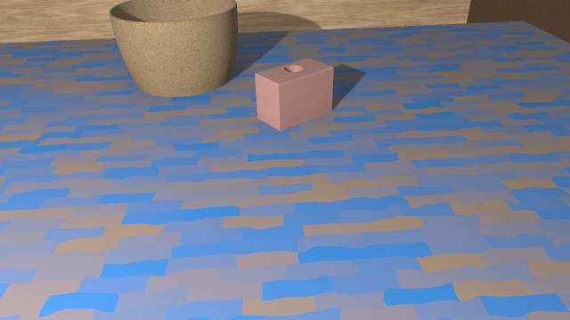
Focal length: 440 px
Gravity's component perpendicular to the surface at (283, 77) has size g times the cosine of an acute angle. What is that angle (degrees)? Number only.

1

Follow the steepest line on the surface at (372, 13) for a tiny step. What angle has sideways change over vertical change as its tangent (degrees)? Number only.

0

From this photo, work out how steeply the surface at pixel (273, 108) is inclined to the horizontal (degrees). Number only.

90

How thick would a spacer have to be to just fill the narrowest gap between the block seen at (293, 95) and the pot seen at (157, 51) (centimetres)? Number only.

7.7

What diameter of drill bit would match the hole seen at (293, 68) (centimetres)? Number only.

1.8

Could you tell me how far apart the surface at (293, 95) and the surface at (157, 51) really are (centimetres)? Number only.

15.0

